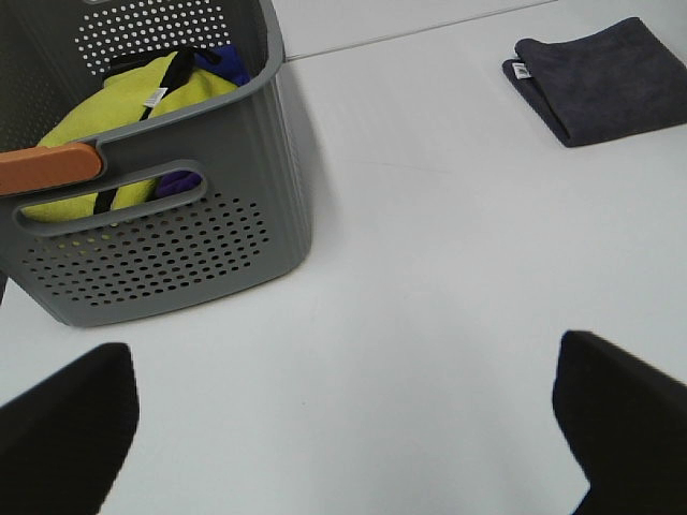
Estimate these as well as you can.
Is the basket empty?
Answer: No, there are cloth items inside it.
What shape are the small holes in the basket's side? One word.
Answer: Oval
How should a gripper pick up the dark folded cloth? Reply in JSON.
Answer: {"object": "dark folded cloth", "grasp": "pinch all the layers at a folded edge", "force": "gentle", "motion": "lift slowly to keep it folded"}
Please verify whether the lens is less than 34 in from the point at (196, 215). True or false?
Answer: True.
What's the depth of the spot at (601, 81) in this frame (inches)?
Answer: 21.4 in.
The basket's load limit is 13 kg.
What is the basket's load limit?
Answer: 13 kg
